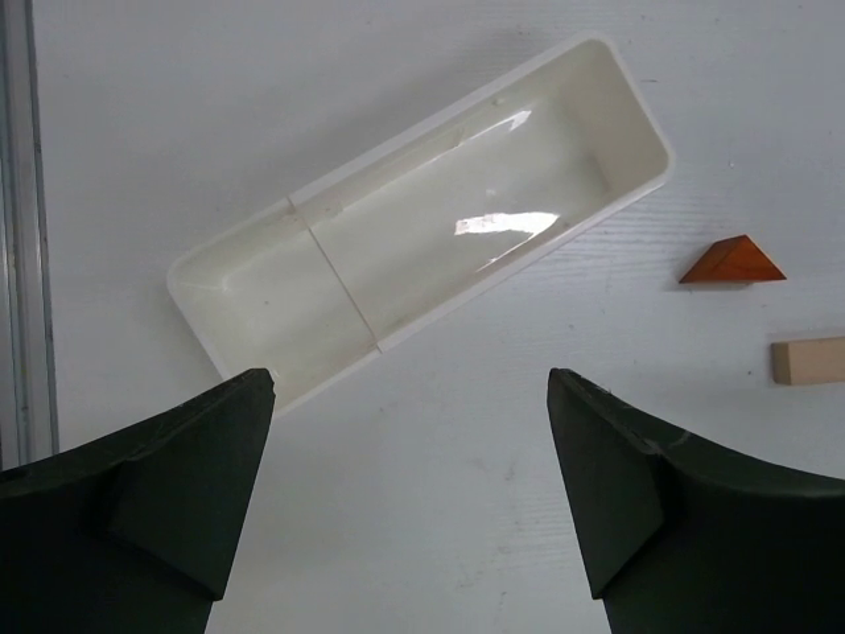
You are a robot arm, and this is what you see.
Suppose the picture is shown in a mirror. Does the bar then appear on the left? yes
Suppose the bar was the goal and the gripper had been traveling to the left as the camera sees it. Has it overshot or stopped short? overshot
